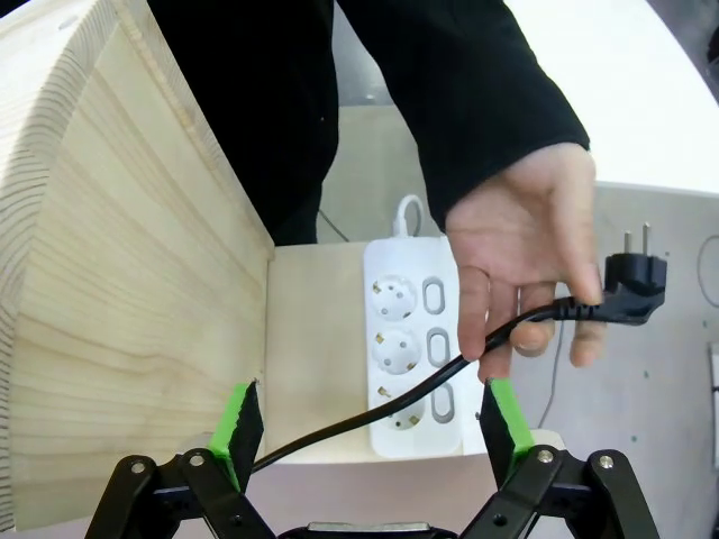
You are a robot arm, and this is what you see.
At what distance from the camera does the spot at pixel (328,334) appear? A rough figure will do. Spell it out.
Three hundred fifty millimetres
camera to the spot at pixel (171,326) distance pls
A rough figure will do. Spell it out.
One hundred ninety-two millimetres
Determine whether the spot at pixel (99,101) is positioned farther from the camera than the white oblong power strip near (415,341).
No
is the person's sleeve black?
yes, it's black
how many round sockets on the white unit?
three sockets
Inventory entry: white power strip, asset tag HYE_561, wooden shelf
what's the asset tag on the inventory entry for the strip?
The asset tag is HYE_561.
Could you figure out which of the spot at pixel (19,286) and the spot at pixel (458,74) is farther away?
The spot at pixel (458,74)
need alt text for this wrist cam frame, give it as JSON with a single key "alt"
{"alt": "A hand holds a black power plug by its cord beside a white power strip, with green-tipped gripper jaws in the foreground."}
